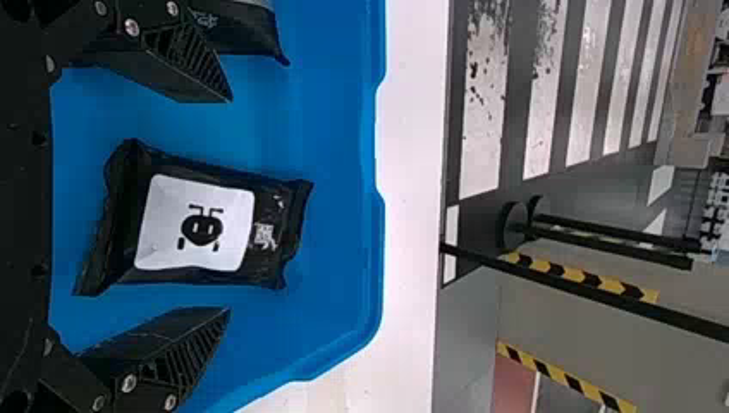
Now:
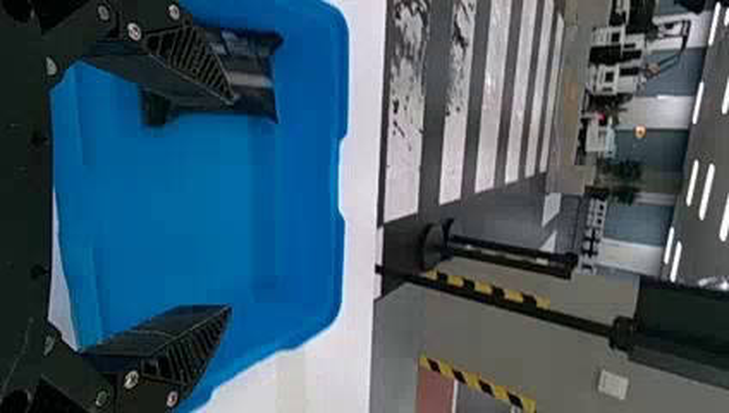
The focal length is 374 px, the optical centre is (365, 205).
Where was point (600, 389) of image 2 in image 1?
[726, 404]
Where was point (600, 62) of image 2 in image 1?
out of view
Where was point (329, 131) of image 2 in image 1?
[359, 75]
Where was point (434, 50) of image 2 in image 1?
[520, 3]
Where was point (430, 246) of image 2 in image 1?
[512, 226]
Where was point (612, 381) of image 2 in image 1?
out of view
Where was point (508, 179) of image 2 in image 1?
[607, 151]
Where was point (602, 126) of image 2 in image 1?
out of view
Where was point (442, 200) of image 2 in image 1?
[527, 175]
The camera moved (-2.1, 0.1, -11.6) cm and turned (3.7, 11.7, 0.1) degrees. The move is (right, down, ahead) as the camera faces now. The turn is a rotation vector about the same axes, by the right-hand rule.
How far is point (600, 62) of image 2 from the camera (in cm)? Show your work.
Match in image 1: out of view, so can't triangulate
Depth: about 768.6 cm
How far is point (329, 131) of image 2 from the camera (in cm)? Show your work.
Match in image 1: (359, 75)
Lens distortion: small
With the camera's turn undone = (359, 75) rotated by (-3.7, -11.7, -0.1) degrees = (282, 99)
Parallax in x = 282 - 329 = -47 px
Pixels from centre = 282 - 365 = -83 px
Depth = (focal length * move right - pixels from centre * move ahead) / parallax = (374 * (-2.1) - (-83) * (-11.6)) / (-47) = (-785.4 - 962.8) / (-47) = -1748.2 / (-47) = 37.2 cm
